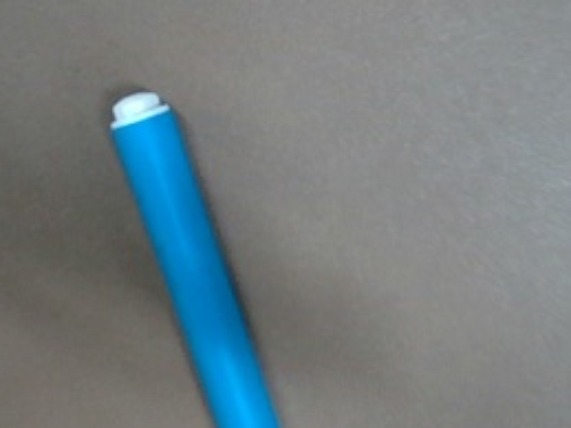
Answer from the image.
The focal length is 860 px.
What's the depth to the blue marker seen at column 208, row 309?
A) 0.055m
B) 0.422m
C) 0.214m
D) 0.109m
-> C
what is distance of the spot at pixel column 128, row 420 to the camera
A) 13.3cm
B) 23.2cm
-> B
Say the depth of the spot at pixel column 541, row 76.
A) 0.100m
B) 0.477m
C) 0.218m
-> C
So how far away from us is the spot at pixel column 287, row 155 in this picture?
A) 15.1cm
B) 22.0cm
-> B
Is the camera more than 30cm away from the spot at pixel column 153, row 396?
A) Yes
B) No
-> B
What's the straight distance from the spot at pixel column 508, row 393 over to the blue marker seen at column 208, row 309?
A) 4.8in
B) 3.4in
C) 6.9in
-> B
